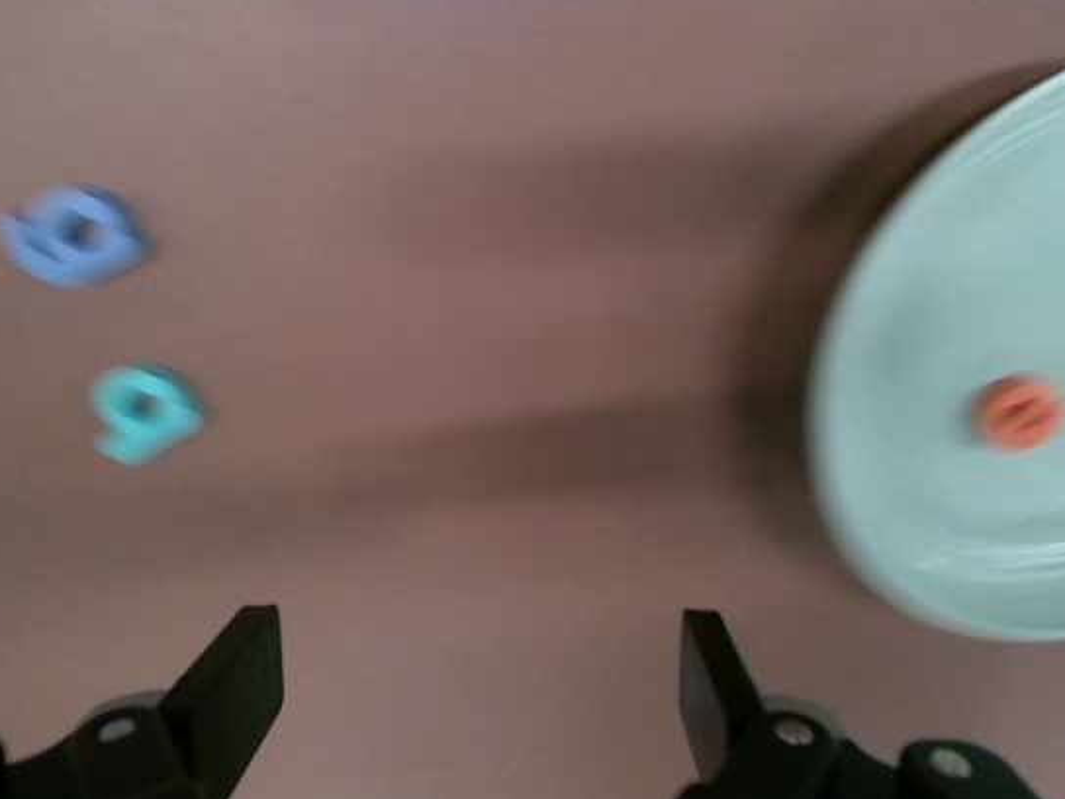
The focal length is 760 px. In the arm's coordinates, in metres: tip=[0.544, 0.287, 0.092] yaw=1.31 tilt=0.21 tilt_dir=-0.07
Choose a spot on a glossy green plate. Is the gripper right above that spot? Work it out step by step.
Glossy green plate: pixel (944, 376)
Where the gripper would land: (490, 443)
Offset right in the picture ≈ 0.149 m
Offset up in the picture ≈ 0.023 m
Picture right, in the arm's axes = (cos(yaw), sin(yaw)) = (cos(1.31), sin(1.31)) = (0.258, 0.966)
Picture up, in the arm's axes = (-sin(yaw), cos(yaw)) = (-0.966, 0.258)
Move = offset right × picture right + offset up × picture up = 0.149 × (0.258, 0.966) + 0.023 × (-0.966, 0.258) = (0.016, 0.150) m
Goal = tip + move = (0.544, 0.287) + (0.016, 0.150) = (0.560, 0.437) m
Distance to move = √(0.016² + 0.150²) = 0.151 m
Lined up (within 0.02 m)? 0.151 ≥ 0.02, so no
